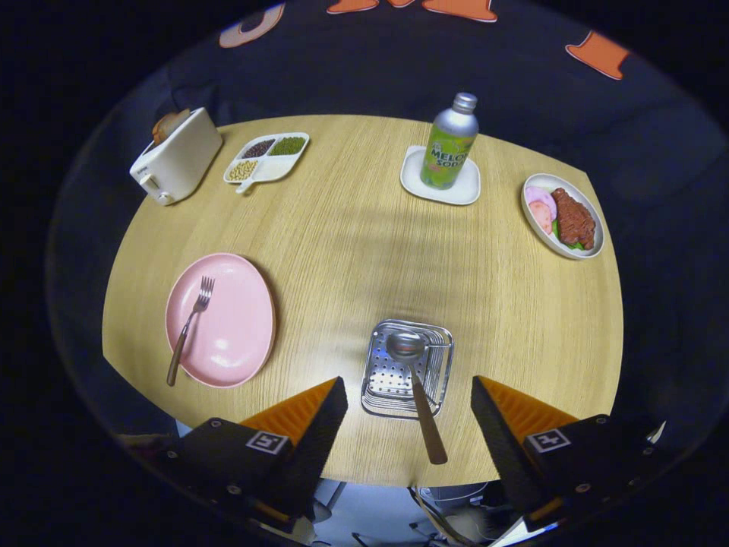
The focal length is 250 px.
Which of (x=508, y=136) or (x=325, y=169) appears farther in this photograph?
(x=508, y=136)

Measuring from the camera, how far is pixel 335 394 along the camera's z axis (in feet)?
0.43

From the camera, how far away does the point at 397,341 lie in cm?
27.8

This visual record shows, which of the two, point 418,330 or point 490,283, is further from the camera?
point 490,283

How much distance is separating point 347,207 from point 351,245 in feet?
0.25

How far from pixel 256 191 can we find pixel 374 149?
24.0 centimetres

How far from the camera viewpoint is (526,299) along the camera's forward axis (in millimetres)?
313

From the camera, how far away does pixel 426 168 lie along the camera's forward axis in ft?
1.15

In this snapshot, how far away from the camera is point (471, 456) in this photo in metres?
0.23

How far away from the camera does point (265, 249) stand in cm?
36.1

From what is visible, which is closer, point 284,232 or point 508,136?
point 284,232

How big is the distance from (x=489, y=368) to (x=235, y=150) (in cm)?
69.9

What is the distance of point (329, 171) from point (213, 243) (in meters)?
0.25

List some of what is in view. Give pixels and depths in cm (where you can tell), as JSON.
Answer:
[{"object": "wire cutlery holder", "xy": [402, 371]}, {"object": "pink plate", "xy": [221, 319], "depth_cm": 31.9}]

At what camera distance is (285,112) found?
538 millimetres

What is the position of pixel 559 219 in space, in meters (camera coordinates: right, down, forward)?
(0.344, -0.120, 0.339)

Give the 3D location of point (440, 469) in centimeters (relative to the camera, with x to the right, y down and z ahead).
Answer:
(8.8, 31.5, 23.1)

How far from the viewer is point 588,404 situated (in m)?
0.23
